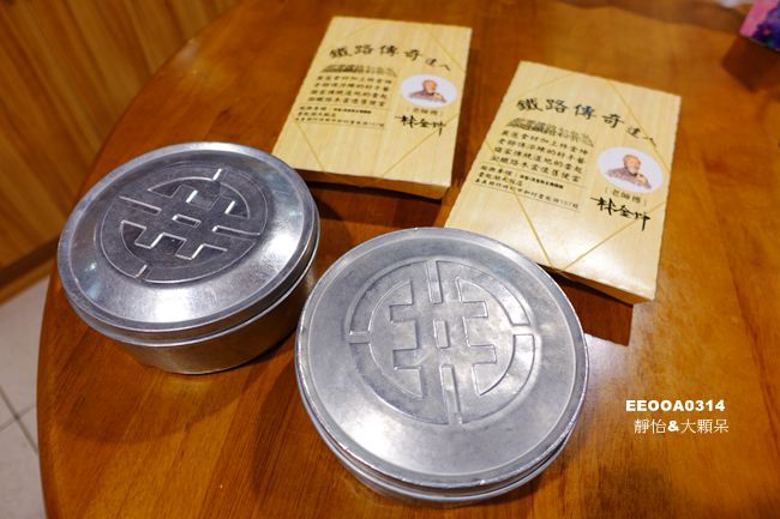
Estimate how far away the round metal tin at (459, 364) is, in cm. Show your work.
Endpoints: (294, 364), (588, 364)
True size ≈ 15.9 cm
Apparent size = 588 - 294 = 294 px
Focal length ≈ 520 px
Distance from the camera = focal length * true size / apparent size = 520 * 15.9 / 294 = 28.1 cm
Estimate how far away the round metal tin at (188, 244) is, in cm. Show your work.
Endpoints: (56, 254), (316, 254)
True size ≈ 16.2 cm
Apparent size = 316 - 56 = 260 px
Distance from the camera = focal length * true size / apparent size = 520 * 16.2 / 260 = 32.4 cm
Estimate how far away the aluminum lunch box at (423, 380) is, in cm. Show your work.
Endpoints: (294, 364), (588, 364)
True size ≈ 15.9 cm
Apparent size = 588 - 294 = 294 px
Distance from the camera = focal length * true size / apparent size = 520 * 15.9 / 294 = 28.1 cm
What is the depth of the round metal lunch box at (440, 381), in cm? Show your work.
Endpoints: (294, 363), (588, 363)
True size ≈ 16.0 cm
Apparent size = 588 - 294 = 294 px
Distance from the camera = focal length * true size / apparent size = 520 * 16.0 / 294 = 28.3 cm
